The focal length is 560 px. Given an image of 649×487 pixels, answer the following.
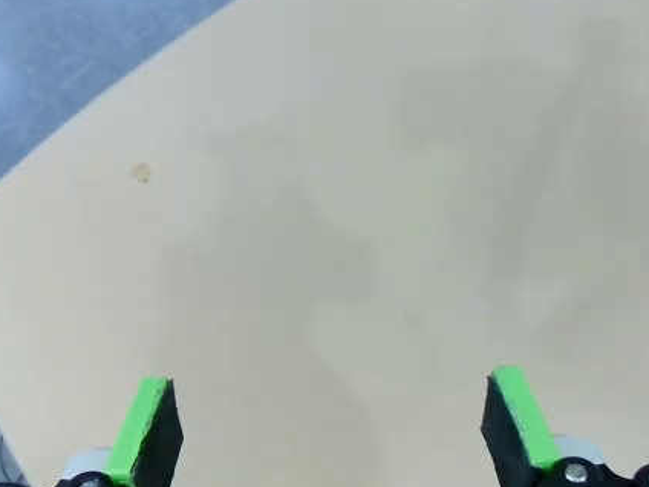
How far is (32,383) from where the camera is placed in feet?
1.490

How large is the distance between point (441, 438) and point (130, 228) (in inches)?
12.47

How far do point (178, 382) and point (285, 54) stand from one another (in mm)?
307

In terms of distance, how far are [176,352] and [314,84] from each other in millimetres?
262

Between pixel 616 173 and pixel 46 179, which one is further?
pixel 46 179

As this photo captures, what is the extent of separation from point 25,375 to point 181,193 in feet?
0.746

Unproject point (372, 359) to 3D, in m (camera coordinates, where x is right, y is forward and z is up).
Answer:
(0.038, 0.428, -0.090)

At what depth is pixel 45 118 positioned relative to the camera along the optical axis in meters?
1.554

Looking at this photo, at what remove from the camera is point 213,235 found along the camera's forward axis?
0.464m

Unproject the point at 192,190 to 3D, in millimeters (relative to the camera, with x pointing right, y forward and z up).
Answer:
(-116, 475, 46)

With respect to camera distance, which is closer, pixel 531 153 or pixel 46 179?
pixel 531 153

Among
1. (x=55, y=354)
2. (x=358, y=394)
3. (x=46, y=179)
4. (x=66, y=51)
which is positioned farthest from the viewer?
(x=66, y=51)

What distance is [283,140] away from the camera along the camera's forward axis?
47.6 centimetres

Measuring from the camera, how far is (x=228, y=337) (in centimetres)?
44.4

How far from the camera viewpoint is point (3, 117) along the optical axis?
5.175ft

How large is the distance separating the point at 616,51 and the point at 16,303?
2.047 ft

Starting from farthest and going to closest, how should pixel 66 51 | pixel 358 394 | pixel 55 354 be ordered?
1. pixel 66 51
2. pixel 55 354
3. pixel 358 394

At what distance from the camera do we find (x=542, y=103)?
458 mm

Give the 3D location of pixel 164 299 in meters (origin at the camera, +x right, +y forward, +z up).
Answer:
(-0.136, 0.457, -0.048)

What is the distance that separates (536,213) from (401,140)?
0.425ft

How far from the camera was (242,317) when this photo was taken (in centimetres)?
44.7

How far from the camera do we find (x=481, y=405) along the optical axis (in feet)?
1.349

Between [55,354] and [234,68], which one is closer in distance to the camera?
[55,354]
